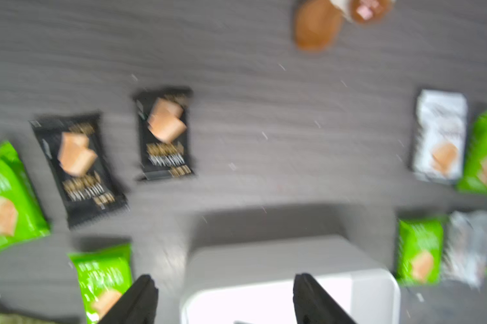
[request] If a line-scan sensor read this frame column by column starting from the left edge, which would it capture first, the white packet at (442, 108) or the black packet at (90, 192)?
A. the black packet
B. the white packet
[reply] A. the black packet
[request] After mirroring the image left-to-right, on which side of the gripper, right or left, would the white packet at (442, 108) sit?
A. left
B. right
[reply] A. left
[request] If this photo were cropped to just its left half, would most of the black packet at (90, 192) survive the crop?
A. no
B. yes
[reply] B. yes
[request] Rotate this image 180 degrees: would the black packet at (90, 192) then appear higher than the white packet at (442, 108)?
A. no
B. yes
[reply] B. yes
